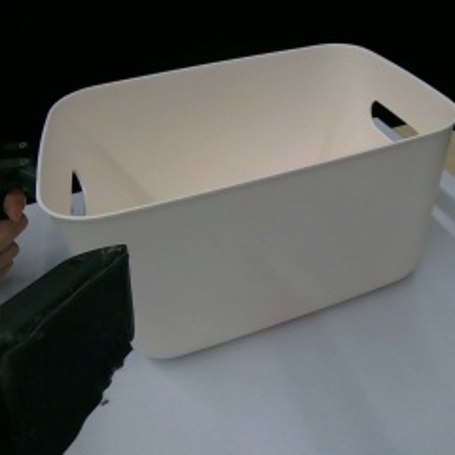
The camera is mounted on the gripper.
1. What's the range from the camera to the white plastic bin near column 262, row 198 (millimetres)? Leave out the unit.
228
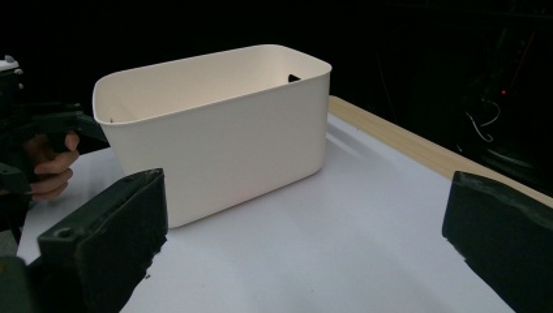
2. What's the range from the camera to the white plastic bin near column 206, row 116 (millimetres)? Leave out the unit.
272
